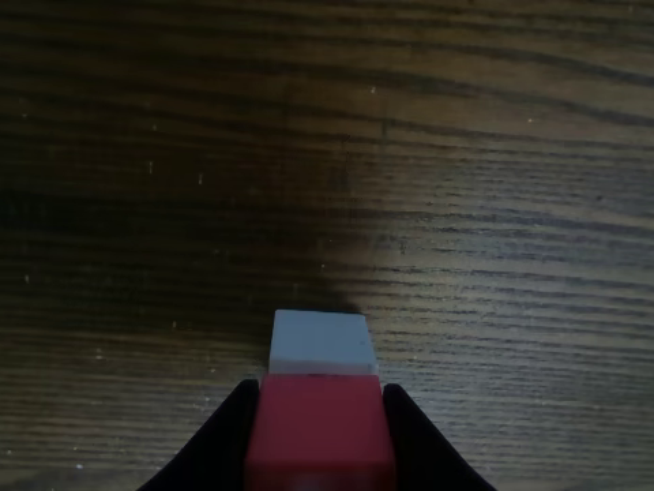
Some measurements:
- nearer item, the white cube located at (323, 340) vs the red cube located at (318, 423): red cube
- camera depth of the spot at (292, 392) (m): 0.09
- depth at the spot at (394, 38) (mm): 108
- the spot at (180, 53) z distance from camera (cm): 11
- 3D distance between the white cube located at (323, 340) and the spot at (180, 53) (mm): 78
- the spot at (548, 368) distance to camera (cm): 14
